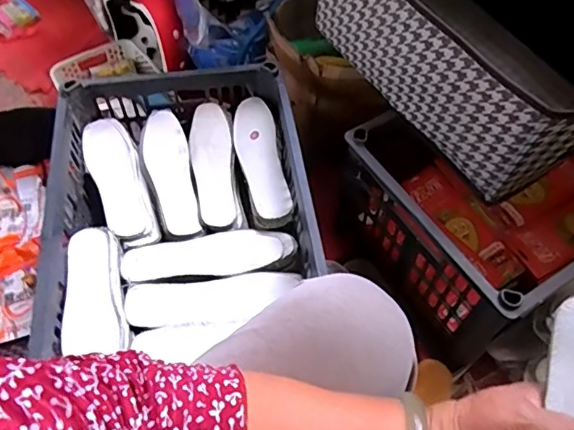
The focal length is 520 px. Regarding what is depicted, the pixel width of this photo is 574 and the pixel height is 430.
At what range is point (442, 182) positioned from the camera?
94.9cm

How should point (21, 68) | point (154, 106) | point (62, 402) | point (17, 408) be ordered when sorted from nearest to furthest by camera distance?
1. point (17, 408)
2. point (62, 402)
3. point (154, 106)
4. point (21, 68)

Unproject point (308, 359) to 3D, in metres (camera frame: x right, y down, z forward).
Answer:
(0.015, 0.104, 0.373)

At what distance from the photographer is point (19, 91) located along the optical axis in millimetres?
1192

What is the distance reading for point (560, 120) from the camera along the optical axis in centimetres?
56.3

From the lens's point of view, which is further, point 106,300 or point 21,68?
point 21,68

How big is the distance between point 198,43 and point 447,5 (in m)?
0.458

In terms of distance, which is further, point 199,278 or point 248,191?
point 248,191

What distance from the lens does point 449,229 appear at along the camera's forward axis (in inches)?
35.63

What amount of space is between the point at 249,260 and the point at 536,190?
0.558 m

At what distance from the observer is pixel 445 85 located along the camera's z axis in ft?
2.121

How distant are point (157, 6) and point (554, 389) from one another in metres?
1.064

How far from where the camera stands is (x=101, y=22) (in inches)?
46.40

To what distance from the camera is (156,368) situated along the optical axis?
1.073ft

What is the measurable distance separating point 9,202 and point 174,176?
364mm

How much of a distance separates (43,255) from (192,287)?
0.193m

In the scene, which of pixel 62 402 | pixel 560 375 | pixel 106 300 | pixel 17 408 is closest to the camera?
pixel 17 408

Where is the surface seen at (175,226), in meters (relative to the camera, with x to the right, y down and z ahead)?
(-0.163, 0.017, 0.761)

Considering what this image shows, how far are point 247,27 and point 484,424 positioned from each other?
799 mm

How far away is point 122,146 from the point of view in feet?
2.709

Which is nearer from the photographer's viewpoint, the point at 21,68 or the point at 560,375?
the point at 560,375

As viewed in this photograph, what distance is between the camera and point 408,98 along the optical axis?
2.385ft

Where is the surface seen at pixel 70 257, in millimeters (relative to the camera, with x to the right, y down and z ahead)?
(-284, 56, 683)
